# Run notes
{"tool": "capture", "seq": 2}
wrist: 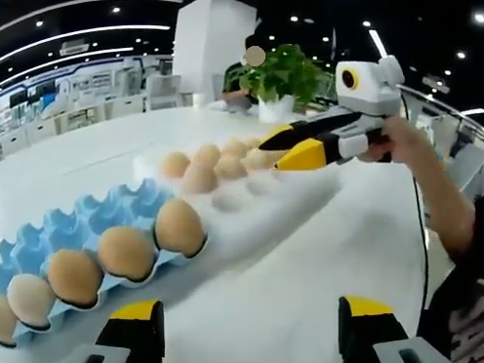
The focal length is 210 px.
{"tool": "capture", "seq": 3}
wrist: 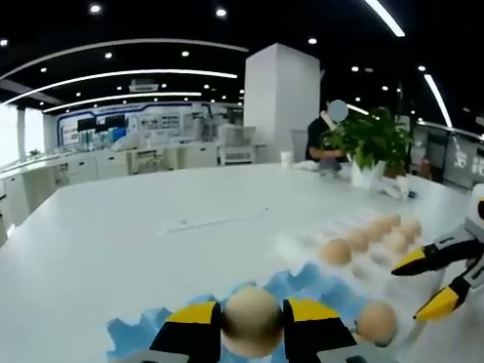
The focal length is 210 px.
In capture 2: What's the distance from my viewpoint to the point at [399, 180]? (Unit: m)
Depth: 0.421 m.
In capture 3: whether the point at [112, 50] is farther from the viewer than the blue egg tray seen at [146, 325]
Yes
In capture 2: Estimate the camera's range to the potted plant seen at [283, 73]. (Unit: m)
It's about 0.634 m away.
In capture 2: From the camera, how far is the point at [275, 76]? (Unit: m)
The camera is 0.648 m from the point at [275, 76].
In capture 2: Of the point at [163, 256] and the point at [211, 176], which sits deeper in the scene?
the point at [211, 176]
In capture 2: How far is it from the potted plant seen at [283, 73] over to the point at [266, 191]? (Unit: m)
approx 0.557 m
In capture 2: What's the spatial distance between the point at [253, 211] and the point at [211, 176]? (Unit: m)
Best guess: 0.067 m.
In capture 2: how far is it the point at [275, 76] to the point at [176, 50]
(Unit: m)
Around 3.503 m.
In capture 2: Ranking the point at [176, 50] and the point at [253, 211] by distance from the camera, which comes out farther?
The point at [176, 50] lies farther out.
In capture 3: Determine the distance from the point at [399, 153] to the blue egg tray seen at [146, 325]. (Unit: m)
0.852 m
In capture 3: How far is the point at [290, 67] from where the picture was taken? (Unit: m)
Looks like 3.081 m.
